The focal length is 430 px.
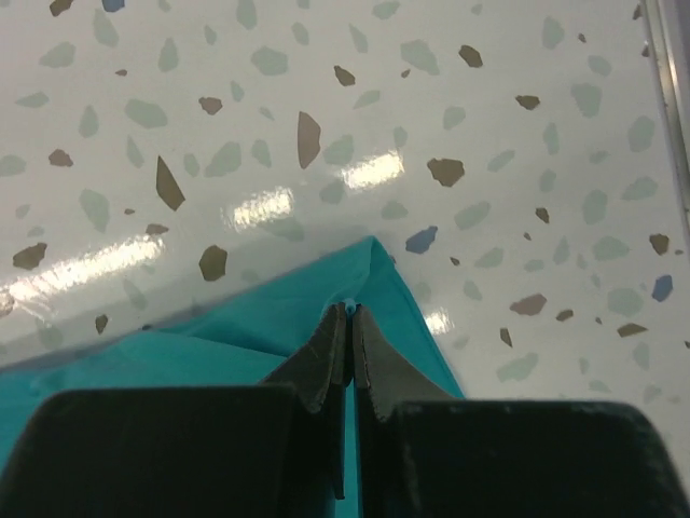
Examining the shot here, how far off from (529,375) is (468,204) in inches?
4.15

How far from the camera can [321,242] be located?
0.731 ft

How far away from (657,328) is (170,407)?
0.29m

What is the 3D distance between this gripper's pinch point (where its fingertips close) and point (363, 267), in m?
0.07

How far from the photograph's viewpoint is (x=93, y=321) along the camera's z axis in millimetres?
219

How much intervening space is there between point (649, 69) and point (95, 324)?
1.057ft

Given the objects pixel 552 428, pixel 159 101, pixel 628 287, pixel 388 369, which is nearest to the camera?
pixel 552 428

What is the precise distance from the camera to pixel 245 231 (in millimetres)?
219

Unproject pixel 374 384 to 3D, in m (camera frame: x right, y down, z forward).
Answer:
(0.004, 0.022, 0.079)

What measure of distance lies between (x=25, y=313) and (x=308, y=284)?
0.15m

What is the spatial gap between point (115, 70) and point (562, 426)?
0.24 meters

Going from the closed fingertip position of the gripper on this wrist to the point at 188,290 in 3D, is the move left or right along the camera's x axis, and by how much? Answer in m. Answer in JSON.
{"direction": "left", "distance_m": 0.085}

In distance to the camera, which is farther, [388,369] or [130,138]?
[130,138]

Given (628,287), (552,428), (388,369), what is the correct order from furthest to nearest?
(628,287)
(388,369)
(552,428)

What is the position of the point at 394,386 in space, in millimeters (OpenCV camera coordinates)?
(7, 22, 79)

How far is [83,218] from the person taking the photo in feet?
0.69

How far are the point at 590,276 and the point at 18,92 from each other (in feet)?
1.01

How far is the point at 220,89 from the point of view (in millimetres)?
207

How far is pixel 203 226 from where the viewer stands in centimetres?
21.7

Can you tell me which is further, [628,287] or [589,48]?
[628,287]

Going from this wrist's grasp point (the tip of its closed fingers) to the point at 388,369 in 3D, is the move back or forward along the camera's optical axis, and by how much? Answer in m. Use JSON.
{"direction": "back", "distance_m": 0.061}

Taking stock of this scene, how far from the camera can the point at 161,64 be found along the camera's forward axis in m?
0.20

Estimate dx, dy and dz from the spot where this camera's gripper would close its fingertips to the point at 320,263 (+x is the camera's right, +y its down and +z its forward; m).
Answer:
(-0.016, -0.019, 0.072)

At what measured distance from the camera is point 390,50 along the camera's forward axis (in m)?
0.21

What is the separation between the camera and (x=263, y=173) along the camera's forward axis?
215mm

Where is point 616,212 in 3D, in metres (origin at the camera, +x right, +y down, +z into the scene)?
(0.146, -0.030, 0.233)

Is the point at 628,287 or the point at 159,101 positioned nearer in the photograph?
the point at 159,101
